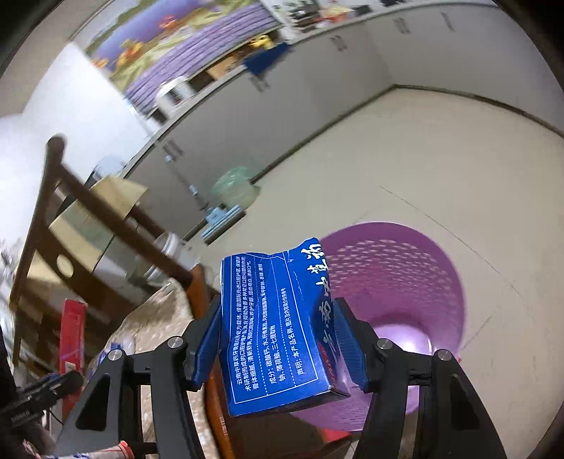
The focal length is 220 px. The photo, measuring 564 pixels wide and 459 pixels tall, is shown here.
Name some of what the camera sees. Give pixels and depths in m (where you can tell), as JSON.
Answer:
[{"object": "crumpled blue box", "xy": [279, 328], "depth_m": 0.089}, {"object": "purple basket", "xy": [391, 293]}]

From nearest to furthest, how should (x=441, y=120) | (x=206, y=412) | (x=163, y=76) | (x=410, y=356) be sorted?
(x=410, y=356) → (x=206, y=412) → (x=441, y=120) → (x=163, y=76)

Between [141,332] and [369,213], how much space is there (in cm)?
82.4

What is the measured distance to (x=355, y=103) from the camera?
1.39 meters

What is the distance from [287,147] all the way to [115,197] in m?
1.17

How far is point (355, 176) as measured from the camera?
3.172 ft

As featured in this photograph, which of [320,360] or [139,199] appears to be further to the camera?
[139,199]

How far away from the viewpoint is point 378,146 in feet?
3.32

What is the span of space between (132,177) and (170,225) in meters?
0.47

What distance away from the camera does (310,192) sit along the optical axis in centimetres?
108.9

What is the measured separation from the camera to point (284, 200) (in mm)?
1181

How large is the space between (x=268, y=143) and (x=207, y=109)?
489 millimetres

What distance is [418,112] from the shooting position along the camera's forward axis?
1000 mm

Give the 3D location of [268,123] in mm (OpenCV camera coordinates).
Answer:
(-68, -816, 1325)

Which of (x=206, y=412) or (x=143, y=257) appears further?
(x=143, y=257)

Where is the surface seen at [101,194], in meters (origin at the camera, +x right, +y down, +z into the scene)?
(-0.799, -0.222, 0.723)

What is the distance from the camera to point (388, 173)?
849mm

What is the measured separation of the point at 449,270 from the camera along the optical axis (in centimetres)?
15.3
